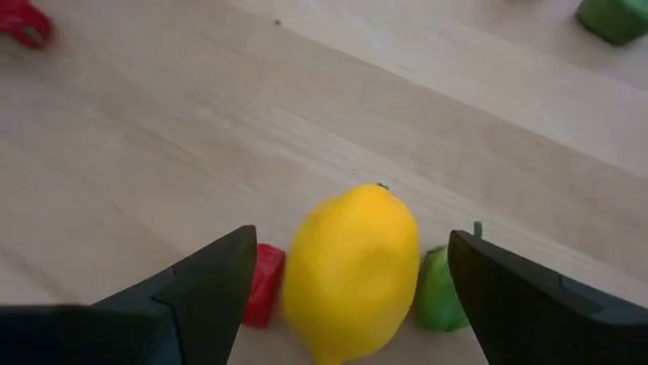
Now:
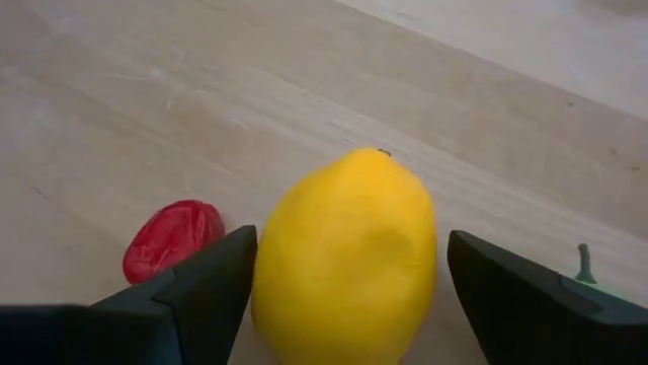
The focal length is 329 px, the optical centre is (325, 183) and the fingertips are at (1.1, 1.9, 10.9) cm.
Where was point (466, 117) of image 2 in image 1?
[452, 154]
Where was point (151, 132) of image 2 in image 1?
[197, 160]
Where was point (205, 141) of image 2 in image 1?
[240, 168]
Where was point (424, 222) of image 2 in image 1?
[410, 242]
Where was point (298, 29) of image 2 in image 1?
[315, 76]
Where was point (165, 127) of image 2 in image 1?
[208, 156]
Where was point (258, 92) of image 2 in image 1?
[283, 129]
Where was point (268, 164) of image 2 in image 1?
[290, 188]
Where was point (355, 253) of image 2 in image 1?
[357, 265]
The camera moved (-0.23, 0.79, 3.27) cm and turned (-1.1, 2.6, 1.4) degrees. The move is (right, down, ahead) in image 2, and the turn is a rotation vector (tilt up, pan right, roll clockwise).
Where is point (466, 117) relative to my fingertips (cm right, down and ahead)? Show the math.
In image 1: (452, 154)
Lens distortion: small
With the camera's turn undone = (452, 154) rotated by (1.1, -2.6, -1.4) degrees = (435, 145)
Disparity in x = 435 - 466 = -31 px
Pixels from centre = 435 - 325 = 110 px
Depth = (focal length × move right - pixels from centre × move ahead) / disparity = (329 × (-0.23) - 110 × 3.27) / (-31) = (-75.67 - 359.7) / (-31) = -435.37 / (-31) = 14.0 cm
Right of the camera = (x - centre x) × depth / focal length = (466 - 325) × 14.0 / 329 = 6.0 cm
Down from the camera = (y - centre y) × depth / focal length = (117 - 183) × 14.0 / 329 = -2.8 cm
From the fingertips = (right, down, depth) - fingertips = (6.0, -2.8, 14.0) - (1.1, 1.9, 10.9) = (4.9, -4.7, 3.1) cm
Between the fingers? no
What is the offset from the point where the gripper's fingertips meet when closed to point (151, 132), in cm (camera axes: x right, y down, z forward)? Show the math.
In image 1: (197, 160)
Lens distortion: small
With the camera's turn undone = (197, 160) rotated by (1.1, -2.6, -1.4) degrees = (179, 157)
Disparity in x = 179 - 151 = 28 px
Pixels from centre = 179 - 325 = -146 px
Depth = (focal length × move right - pixels from centre × move ahead) / disparity = (329 × (-0.23) - (-146) × 3.27) / 28 = (-75.67 - (-477.42)) / 28 = 401.75 / 28 = 14.3 cm
Right of the camera = (x - centre x) × depth / focal length = (151 - 325) × 14.3 / 329 = -7.6 cm
Down from the camera = (y - centre y) × depth / focal length = (132 - 183) × 14.3 / 329 = -2.2 cm
From the fingertips = (right, down, depth) - fingertips = (-7.6, -2.2, 14.3) - (1.1, 1.9, 10.9) = (-8.7, -4.1, 3.4) cm
Between the fingers? no
